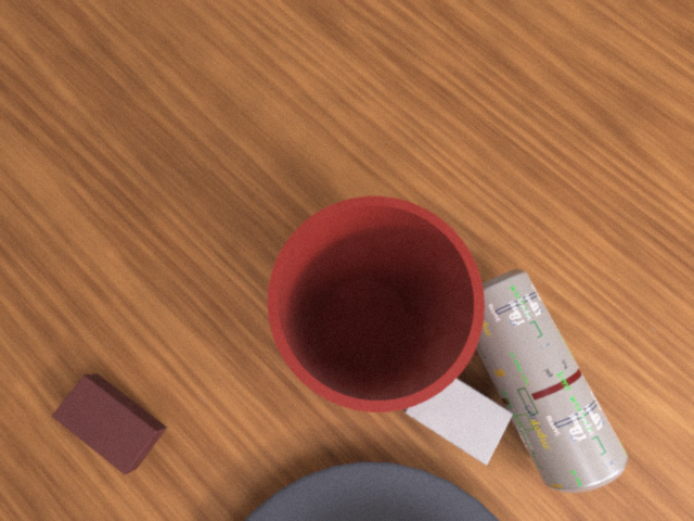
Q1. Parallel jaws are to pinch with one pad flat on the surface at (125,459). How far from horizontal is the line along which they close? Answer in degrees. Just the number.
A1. 90

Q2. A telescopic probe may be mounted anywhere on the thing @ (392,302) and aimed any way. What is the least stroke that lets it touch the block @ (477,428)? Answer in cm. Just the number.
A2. 0.9

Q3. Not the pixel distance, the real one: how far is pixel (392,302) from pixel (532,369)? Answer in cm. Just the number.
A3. 10.3

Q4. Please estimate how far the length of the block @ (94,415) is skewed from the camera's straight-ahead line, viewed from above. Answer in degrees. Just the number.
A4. 57

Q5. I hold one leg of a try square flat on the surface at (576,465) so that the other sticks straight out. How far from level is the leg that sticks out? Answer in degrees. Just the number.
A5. 63

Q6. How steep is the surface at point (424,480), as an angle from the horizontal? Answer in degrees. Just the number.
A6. 14

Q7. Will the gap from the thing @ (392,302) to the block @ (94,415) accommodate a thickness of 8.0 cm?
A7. Yes

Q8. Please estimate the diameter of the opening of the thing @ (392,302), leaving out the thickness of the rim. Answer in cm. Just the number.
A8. 9.0

